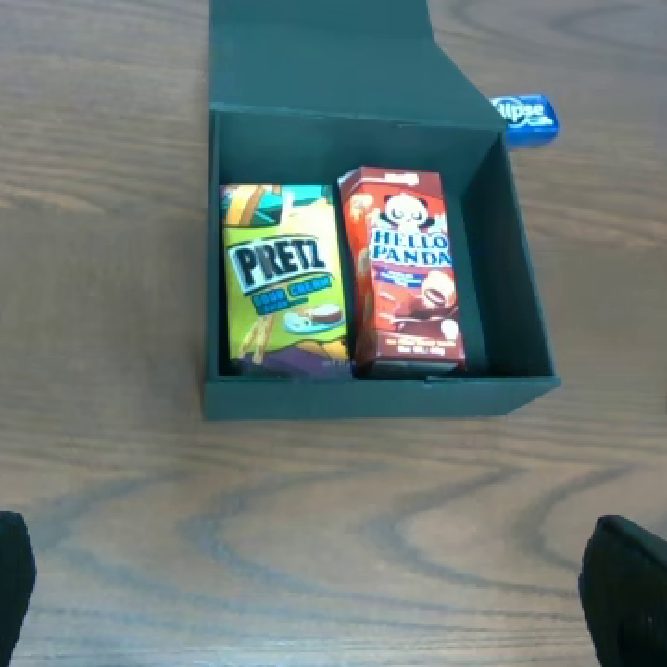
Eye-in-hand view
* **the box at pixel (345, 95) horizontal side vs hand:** right
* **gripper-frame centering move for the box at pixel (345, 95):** 29 mm to the right and 39 mm up
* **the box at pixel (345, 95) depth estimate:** 411 mm
